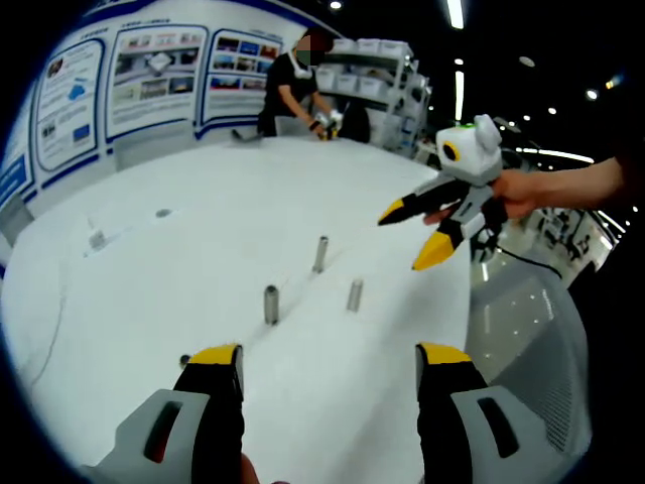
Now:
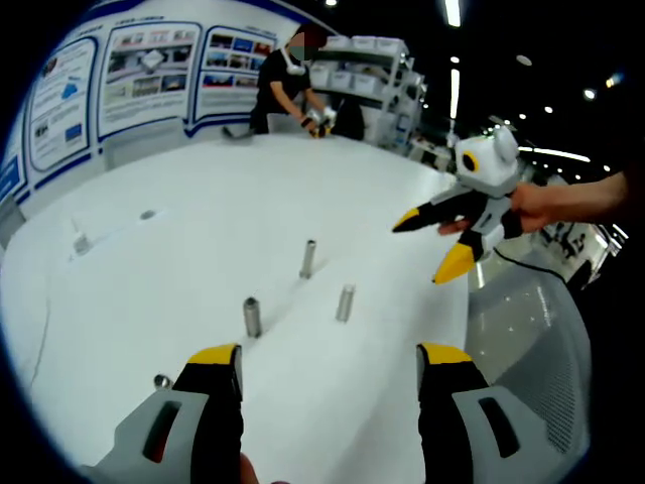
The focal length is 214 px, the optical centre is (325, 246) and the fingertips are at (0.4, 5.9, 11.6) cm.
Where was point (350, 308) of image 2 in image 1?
[359, 301]
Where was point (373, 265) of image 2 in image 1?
[380, 261]
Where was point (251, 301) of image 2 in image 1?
[271, 289]
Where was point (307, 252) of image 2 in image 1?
[320, 248]
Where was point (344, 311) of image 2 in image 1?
[353, 303]
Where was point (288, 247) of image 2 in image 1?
[300, 244]
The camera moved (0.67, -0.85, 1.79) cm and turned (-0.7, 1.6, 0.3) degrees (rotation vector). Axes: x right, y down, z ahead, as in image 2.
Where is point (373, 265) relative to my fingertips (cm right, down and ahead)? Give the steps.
In image 1: (380, 261)
Lens distortion: small
Corrected for the turn = (380, 261) rotated by (0.7, -1.6, -0.3) degrees = (374, 258)
Parallax in y = 258 - 265 = -7 px, too small to triangulate
Depth: about 34.5 cm
Right of the camera = (x - centre x) * depth / focal length = (373 - 325) * 34.5 / 214 = 7.7 cm
Down from the camera = (y - centre y) * depth / focal length = (265 - 246) * 34.5 / 214 = 3.1 cm
Offset = (right, down, depth) - fingertips = (7.7, 3.1, 34.5) - (0.4, 5.9, 11.6) = (7.3, -2.8, 22.9) cm
Would closing now pinch that exact spot? no
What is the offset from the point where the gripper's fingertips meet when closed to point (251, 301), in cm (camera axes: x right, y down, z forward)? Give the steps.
In image 1: (271, 289)
Lens distortion: too large to triangulate
Depth: about 18.1 cm
Right of the camera: about -6.7 cm
Down from the camera: about 5.0 cm
Offset = (right, down, depth) - fingertips = (-6.7, 5.0, 18.1) - (0.4, 5.9, 11.6) = (-7.1, -0.9, 6.5) cm
Would closing now pinch that exact spot? no
